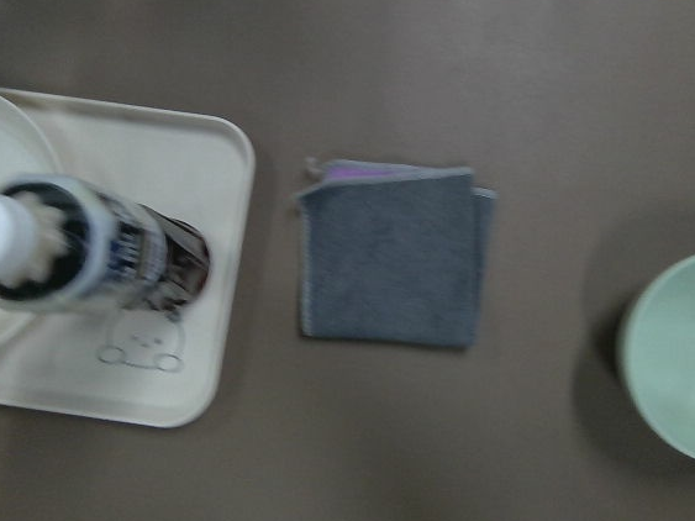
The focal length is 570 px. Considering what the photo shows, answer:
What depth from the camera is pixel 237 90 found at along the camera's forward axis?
0.42m

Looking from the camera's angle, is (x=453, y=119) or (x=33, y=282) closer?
(x=33, y=282)

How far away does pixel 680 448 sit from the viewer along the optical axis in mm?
359

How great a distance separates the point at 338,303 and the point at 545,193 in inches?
6.62

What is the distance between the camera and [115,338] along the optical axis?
0.41 meters

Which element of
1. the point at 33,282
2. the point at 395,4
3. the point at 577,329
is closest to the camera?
the point at 33,282

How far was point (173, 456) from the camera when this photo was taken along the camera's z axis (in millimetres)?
404

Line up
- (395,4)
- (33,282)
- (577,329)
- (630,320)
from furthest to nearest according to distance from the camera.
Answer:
1. (395,4)
2. (577,329)
3. (630,320)
4. (33,282)

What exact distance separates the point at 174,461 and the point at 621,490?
31.1cm

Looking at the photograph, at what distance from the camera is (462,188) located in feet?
1.32

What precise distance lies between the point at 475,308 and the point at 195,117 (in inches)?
9.65

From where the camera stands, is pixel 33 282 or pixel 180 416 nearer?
pixel 33 282

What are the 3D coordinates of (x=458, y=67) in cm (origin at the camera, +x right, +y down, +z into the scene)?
(8.2, -14.3, 41.9)

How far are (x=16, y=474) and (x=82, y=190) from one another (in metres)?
0.25

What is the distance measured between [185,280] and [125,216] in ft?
0.29

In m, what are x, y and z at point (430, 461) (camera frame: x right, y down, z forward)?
(0.058, 0.140, 0.396)

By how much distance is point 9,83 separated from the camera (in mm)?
432

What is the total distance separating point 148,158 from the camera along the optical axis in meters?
0.42

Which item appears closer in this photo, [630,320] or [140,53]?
[630,320]

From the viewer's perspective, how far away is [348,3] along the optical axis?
16.77 inches

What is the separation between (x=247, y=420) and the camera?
1.326ft

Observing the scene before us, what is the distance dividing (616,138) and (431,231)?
152 mm

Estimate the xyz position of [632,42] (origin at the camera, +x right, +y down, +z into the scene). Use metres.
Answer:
(0.210, -0.161, 0.414)
